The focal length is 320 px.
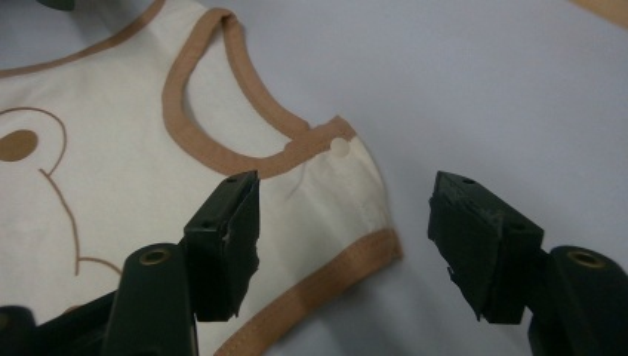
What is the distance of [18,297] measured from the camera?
0.416 ft

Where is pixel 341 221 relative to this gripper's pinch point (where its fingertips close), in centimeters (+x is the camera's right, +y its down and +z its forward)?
(0.3, 1.2, 2.2)

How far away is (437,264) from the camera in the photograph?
0.404ft

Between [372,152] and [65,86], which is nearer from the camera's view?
[372,152]

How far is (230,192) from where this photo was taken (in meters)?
0.084

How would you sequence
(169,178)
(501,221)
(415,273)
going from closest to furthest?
(501,221) → (415,273) → (169,178)

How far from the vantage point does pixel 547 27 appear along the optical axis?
0.602 feet

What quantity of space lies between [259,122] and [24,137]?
125 mm

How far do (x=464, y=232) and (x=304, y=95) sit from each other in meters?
0.114

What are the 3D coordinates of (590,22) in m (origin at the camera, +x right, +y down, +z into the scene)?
(0.158, -0.088, 0.183)

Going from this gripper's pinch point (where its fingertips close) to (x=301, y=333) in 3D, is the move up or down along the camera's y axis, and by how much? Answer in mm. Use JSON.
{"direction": "down", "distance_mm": 49}

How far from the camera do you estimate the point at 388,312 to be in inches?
4.58

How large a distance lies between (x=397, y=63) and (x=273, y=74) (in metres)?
0.069

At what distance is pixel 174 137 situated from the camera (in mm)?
161

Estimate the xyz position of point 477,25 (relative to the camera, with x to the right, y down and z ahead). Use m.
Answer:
(0.096, -0.089, 0.187)

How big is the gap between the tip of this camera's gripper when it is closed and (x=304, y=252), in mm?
31

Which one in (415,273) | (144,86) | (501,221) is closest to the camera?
(501,221)

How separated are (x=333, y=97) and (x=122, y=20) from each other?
0.158 metres

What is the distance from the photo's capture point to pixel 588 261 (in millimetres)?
62

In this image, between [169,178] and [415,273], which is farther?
[169,178]

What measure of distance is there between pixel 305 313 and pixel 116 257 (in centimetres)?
8.2

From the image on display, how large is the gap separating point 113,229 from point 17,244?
1.64 inches

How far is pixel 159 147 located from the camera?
0.520 feet

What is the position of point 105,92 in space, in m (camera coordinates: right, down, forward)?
(-0.117, -0.048, 0.180)

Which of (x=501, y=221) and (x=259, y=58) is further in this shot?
(x=259, y=58)

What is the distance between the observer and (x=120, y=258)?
0.132m

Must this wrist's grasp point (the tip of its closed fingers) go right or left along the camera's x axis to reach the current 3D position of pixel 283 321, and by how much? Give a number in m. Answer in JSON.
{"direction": "left", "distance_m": 0.020}
